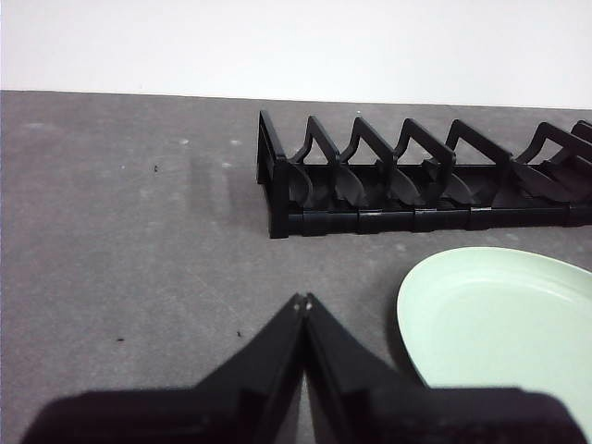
Operator: The green plate at [499, 333] — depth in centimeters? Number only.
Robot: 29.4
Operator: Which is farther away in this picture, the spot at pixel [355, 317] or the spot at pixel [561, 55]?
Robot: spot at pixel [561, 55]
Operator: From where this photo was taken, how far away is the spot at pixel [507, 59] in centimeters? Number only.
Robot: 78.4
